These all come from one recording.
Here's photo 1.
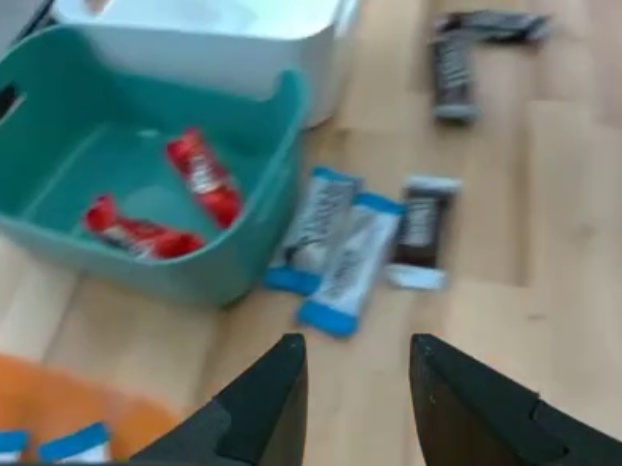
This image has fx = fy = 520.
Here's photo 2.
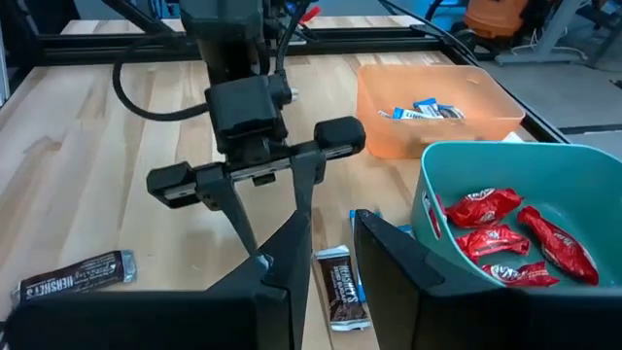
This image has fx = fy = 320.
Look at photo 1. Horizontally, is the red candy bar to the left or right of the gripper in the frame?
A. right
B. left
B. left
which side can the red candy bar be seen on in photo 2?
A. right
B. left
A. right
